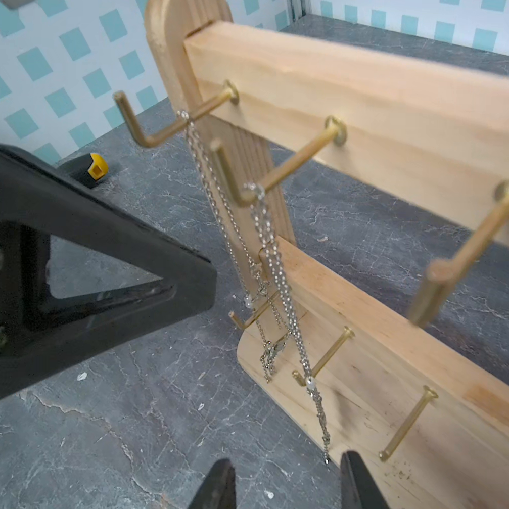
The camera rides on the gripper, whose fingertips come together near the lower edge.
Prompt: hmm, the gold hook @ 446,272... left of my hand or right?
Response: right

